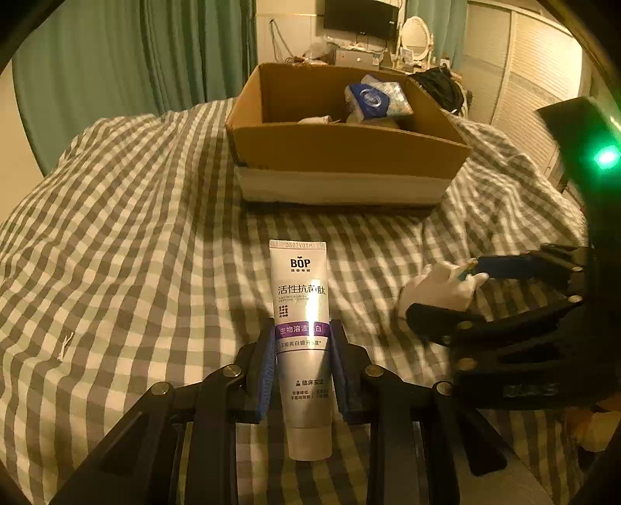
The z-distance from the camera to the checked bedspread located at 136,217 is seven inches.
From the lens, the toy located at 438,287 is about six inches away.
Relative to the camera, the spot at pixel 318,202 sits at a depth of nine inches.
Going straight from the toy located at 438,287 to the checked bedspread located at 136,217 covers ten inches.
